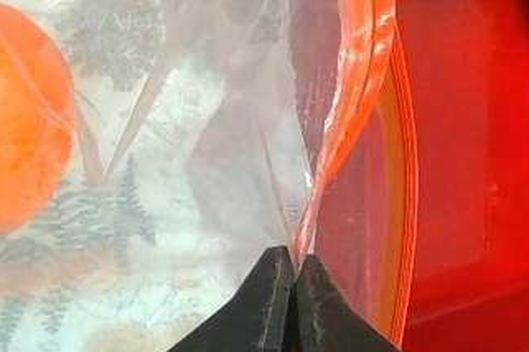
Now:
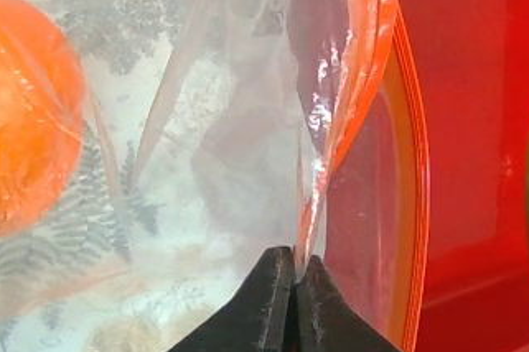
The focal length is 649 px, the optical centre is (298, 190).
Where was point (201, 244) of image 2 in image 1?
[193, 248]
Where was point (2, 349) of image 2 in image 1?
[3, 351]
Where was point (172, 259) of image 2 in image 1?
[167, 268]
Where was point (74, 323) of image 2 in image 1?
[72, 327]
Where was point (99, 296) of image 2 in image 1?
[97, 303]
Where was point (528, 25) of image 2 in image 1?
[510, 54]
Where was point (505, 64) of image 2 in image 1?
[488, 90]
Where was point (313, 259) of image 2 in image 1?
on the gripper
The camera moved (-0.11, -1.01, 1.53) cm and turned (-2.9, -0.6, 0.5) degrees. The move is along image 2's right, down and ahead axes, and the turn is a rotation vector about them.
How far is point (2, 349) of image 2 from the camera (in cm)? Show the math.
Same point in image 1: (3, 351)
Lens distortion: small
With the camera's turn undone = (3, 351) rotated by (2.9, 0.6, -0.5) degrees = (16, 318)
Parallax in y = 318 - 349 = -31 px
Pixels from centre = 318 - 190 = 128 px
Depth = (focal length * move down - pixels from centre * move ahead) / parallax = (649 * (-1.01) - 128 * 1.53) / (-31) = (-655.49 - 195.84) / (-31) = -851.33 / (-31) = 27.5 cm
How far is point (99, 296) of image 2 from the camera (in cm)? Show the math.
Same point in image 1: (97, 303)
Lens distortion: small
With the camera's turn undone = (97, 303) rotated by (2.9, 0.6, -0.5) degrees = (107, 271)
Parallax in y = 271 - 296 = -25 px
Pixels from centre = 271 - 190 = 81 px
Depth = (focal length * move down - pixels from centre * move ahead) / parallax = (649 * (-1.01) - 81 * 1.53) / (-25) = (-655.49 - 123.93) / (-25) = -779.42 / (-25) = 31.2 cm
